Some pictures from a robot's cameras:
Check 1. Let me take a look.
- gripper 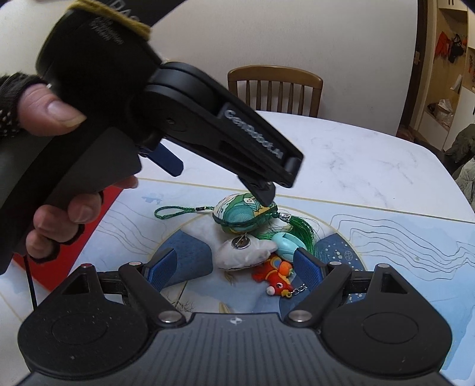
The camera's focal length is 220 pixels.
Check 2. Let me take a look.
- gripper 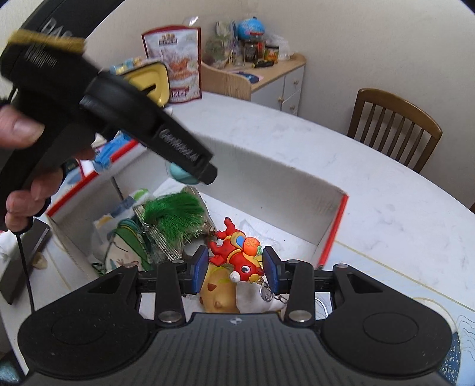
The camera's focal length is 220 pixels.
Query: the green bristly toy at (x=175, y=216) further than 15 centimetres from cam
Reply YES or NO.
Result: YES
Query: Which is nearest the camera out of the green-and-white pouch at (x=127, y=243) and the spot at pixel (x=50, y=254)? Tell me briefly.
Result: That's the green-and-white pouch at (x=127, y=243).
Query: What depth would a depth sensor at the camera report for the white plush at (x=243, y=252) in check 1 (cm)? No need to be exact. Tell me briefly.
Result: 19 centimetres, roughly.
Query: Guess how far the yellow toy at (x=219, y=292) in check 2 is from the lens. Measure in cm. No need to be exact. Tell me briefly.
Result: I'd say 20 centimetres.
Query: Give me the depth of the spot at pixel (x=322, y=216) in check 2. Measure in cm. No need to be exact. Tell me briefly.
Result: Approximately 25 centimetres.
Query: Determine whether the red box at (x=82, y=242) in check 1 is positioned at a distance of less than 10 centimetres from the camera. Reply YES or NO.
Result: NO
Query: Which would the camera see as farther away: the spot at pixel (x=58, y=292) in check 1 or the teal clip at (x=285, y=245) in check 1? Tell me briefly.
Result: Farther: the teal clip at (x=285, y=245) in check 1
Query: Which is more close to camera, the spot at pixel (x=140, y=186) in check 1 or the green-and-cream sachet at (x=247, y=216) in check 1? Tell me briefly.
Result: The green-and-cream sachet at (x=247, y=216) in check 1, it seems.
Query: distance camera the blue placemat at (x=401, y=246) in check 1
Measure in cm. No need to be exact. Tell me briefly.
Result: The camera is 22 centimetres from the blue placemat at (x=401, y=246) in check 1.
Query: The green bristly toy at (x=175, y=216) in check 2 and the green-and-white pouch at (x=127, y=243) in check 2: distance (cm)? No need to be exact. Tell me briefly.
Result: Approximately 6 centimetres.
